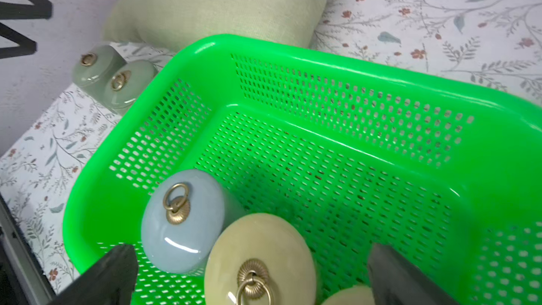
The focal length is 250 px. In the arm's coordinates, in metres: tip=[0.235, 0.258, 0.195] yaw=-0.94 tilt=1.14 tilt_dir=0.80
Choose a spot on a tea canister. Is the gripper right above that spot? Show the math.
Tea canister: at (261, 277)
Going straight down, the gripper lands at: (299, 286)
Offset right in the picture ≈ -0.023 m
Offset up in the picture ≈ 0.004 m
Picture right, in the arm's axes = (cos(yaw), sin(yaw)) = (cos(-0.94), sin(-0.94)) = (0.590, -0.808)
Picture up, in the arm's axes = (-sin(yaw), cos(yaw)) = (0.808, 0.590)
Move = offset right · picture right + offset up · picture up = -0.023 · (0.590, -0.808) + 0.004 · (0.808, 0.590) = (-0.010, 0.021) m
Target = tip + move = (0.235, 0.258) + (-0.010, 0.021) = (0.225, 0.279) m
Length of the move = √((-0.010)² + 0.021²) = 0.023 m
Lined up (within 0.02 m)? 0.023 ≥ 0.02, so no
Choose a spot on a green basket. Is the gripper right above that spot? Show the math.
Green basket: at (424, 163)
Going straight down, the gripper lands at: (299, 286)
Offset right in the picture ≈ 0.118 m
Offset up in the picture ≈ 0.099 m
Picture right, in the arm's axes = (cos(yaw), sin(yaw)) = (cos(-0.94), sin(-0.94)) = (0.590, -0.808)
Picture up, in the arm's axes = (-sin(yaw), cos(yaw)) = (0.808, 0.590)
Move = offset right · picture right + offset up · picture up = 0.118 · (0.590, -0.808) + 0.099 · (0.808, 0.590) = (0.150, -0.037) m
Target = tip + move = (0.235, 0.258) + (0.150, -0.037) = (0.385, 0.221) m
Length of the move = √(0.150² + (-0.037)²) = 0.154 m
Lined up (within 0.02 m)? 0.154 ≥ 0.02, so no
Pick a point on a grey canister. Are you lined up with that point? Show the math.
Grey canister: at (98, 65)
Going straight down, the gripper lands at: (299, 286)
Offset right in the picture ≈ -0.286 m
Offset up in the picture ≈ 0.280 m
Picture right, in the arm's axes = (cos(yaw), sin(yaw)) = (cos(-0.94), sin(-0.94)) = (0.590, -0.808)
Picture up, in the arm's axes = (-sin(yaw), cos(yaw)) = (0.808, 0.590)
Move = offset right · picture right + offset up · picture up = -0.286 · (0.590, -0.808) + 0.280 · (0.808, 0.590) = (0.058, 0.396) m
Target = tip + move = (0.235, 0.258) + (0.058, 0.396) = (0.293, 0.654) m
Length of the move = √(0.058² + 0.396²) = 0.400 m
Lined up (within 0.02 m)? 0.400 ≥ 0.02, so no
